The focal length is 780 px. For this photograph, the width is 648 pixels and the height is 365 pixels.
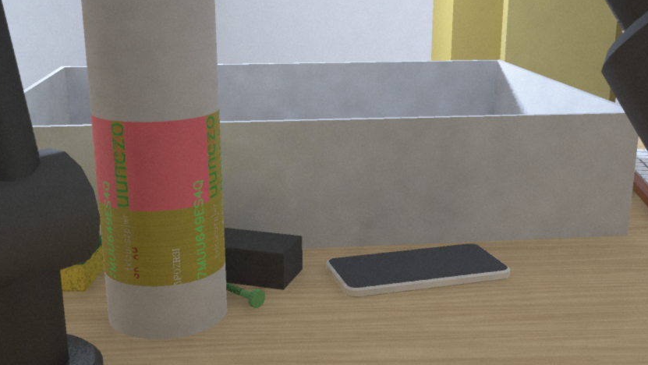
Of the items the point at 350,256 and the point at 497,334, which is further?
the point at 350,256

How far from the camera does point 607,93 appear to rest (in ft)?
7.376

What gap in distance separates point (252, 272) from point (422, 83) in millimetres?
544

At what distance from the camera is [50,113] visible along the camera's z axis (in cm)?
94.7

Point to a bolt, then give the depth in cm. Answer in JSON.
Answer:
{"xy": [252, 297], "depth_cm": 59.2}

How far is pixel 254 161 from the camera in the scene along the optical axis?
69.3 cm

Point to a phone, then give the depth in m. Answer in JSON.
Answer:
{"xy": [415, 270], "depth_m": 0.649}

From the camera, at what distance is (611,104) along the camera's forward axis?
768 millimetres

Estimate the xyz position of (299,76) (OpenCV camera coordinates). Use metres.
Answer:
(-0.033, -0.146, 1.074)

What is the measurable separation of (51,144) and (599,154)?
1.618ft

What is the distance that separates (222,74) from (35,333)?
2.237ft

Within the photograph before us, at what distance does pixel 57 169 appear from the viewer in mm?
420

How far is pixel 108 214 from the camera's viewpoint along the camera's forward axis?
1.762ft

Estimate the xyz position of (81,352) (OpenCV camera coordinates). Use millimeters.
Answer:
(-142, 100, 458)

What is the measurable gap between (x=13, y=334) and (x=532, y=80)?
73.1cm

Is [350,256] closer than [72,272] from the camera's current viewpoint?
No

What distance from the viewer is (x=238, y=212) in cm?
70.5

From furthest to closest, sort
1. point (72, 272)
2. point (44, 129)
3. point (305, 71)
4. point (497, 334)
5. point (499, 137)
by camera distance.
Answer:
point (305, 71), point (499, 137), point (44, 129), point (72, 272), point (497, 334)

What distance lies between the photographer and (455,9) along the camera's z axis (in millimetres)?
2208
